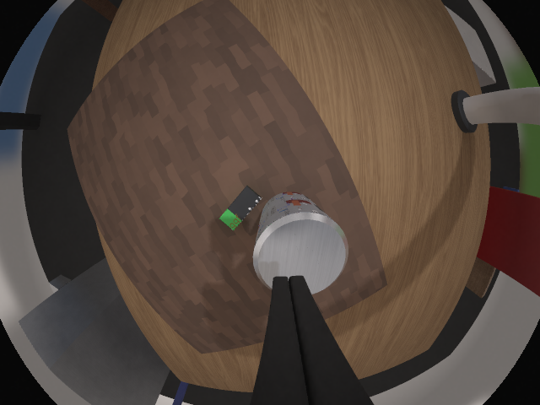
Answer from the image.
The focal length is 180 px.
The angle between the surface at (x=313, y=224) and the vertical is 89 degrees.
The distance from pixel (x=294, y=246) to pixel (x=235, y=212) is 11.8 cm.
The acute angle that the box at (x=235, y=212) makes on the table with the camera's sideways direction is 49 degrees.
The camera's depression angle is 79 degrees.
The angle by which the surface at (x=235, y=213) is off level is 0 degrees.
